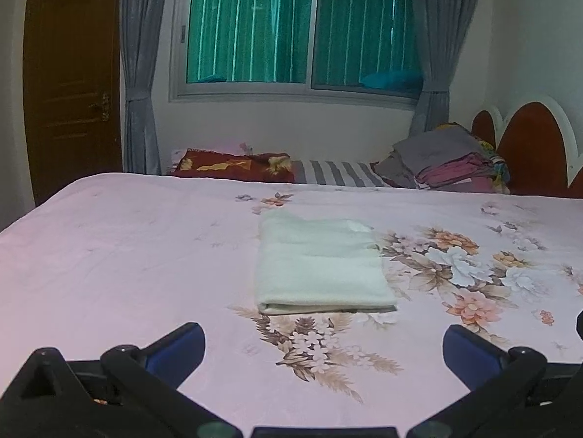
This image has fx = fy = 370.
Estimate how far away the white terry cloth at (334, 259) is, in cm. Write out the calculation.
Physical size: about 17.3 cm
Endpoints: (258, 263), (380, 258)
Size in pixels = sqrt((380 - 258)^2 + (263 - 258)^2) = 122 px
Distance = focal length * physical size / size in pixels = 370 * 17.3 / 122 = 52.5 cm
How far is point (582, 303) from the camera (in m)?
0.516
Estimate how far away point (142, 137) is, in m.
1.919
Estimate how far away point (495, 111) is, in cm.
198.0
